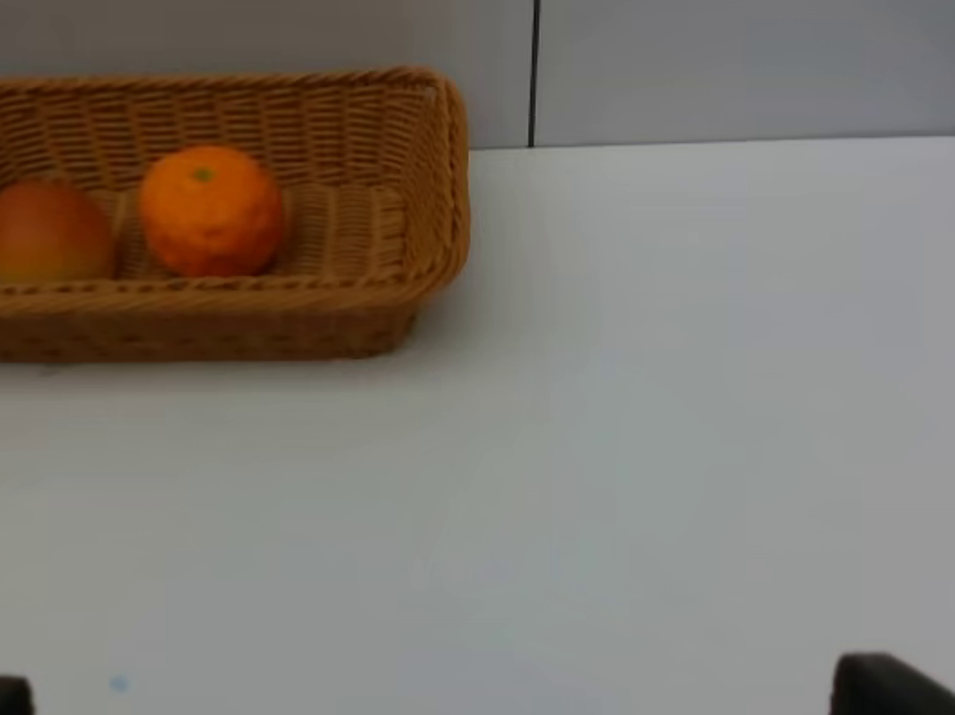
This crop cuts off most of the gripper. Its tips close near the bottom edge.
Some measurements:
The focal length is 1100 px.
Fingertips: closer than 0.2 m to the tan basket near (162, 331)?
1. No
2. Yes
1
